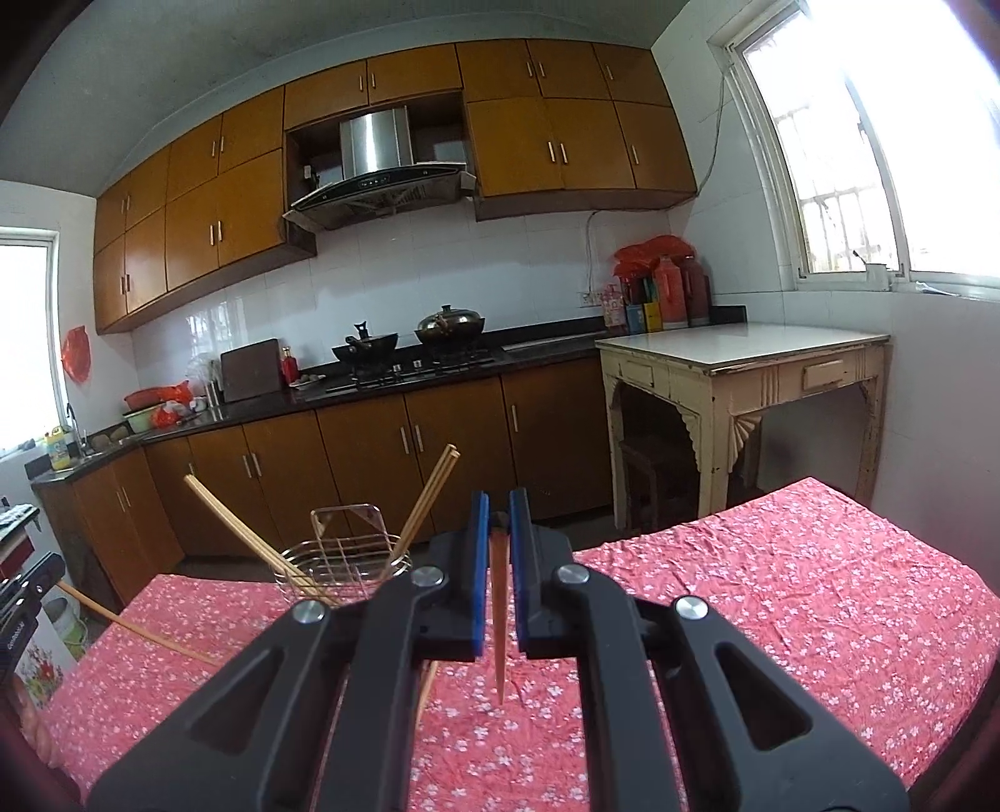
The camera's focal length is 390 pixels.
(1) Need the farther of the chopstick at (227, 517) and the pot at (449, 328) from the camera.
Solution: the pot
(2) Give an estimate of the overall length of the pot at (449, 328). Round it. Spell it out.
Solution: ten inches
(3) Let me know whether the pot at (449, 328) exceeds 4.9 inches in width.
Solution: yes
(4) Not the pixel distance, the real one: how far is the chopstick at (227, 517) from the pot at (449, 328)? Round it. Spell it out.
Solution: fifty-three inches
